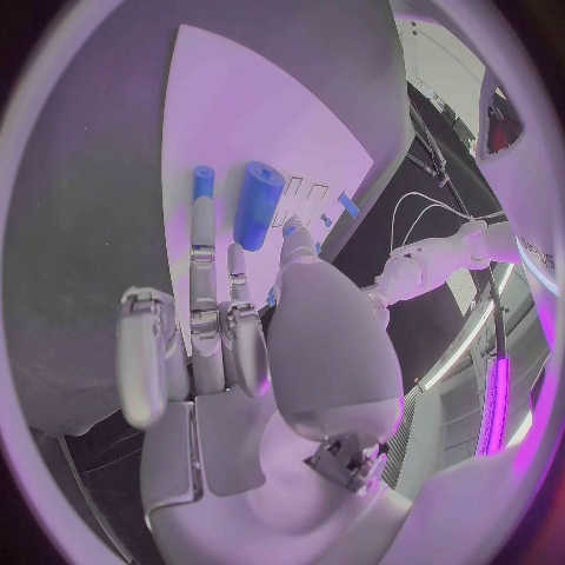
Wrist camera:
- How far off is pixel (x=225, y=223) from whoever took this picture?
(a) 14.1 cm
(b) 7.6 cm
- a
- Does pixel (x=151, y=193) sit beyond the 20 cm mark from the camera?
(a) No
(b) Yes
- a
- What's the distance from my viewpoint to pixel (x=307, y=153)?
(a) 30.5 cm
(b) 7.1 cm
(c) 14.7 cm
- c
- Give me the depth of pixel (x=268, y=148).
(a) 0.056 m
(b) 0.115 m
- b
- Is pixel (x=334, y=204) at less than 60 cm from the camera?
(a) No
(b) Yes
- b
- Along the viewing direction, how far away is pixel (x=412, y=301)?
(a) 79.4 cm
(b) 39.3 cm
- a
